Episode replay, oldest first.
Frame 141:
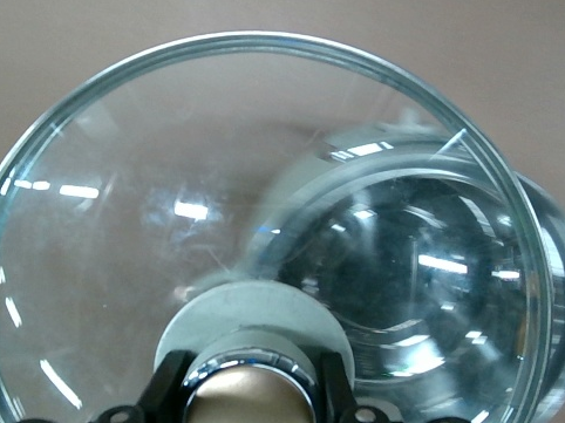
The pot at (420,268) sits 20.8 cm from the camera.
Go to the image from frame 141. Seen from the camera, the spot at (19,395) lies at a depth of 19.6 cm.
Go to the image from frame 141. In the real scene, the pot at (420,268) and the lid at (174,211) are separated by 12.3 cm, point to point.
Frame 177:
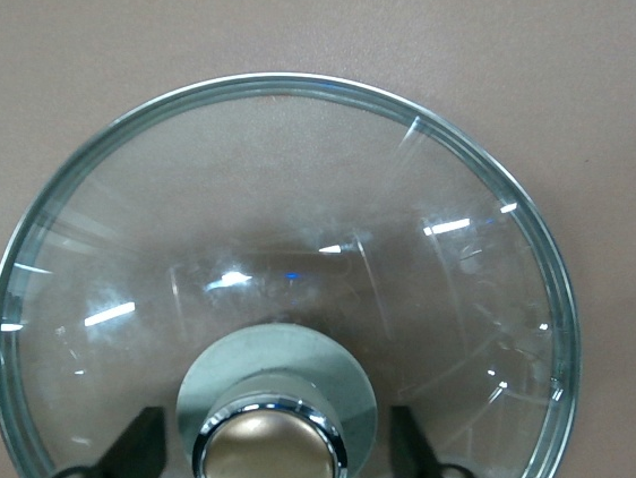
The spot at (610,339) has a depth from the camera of 18.1 cm.
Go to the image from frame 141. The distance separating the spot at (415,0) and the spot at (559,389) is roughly 30.6 cm.
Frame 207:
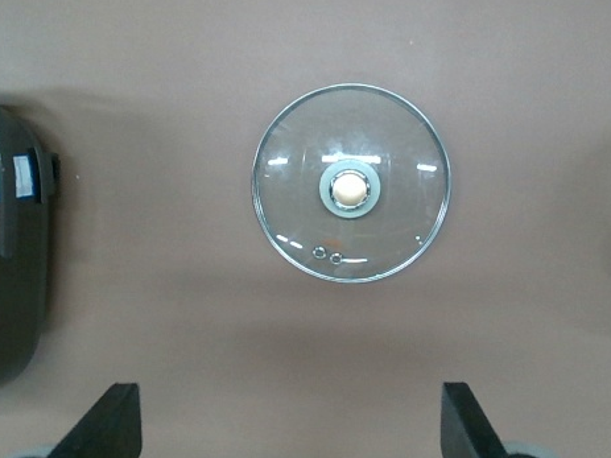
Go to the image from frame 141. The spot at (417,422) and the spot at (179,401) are 11.3 cm apart.
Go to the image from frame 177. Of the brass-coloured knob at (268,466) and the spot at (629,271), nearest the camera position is the brass-coloured knob at (268,466).
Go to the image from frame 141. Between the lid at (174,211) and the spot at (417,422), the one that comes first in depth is the spot at (417,422).
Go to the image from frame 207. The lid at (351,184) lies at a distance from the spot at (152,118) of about 26.1 cm.
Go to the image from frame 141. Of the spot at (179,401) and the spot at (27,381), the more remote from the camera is the spot at (27,381).
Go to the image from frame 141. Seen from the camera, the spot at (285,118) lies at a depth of 34.4 cm.
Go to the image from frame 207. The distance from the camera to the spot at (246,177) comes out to 63.0 cm.
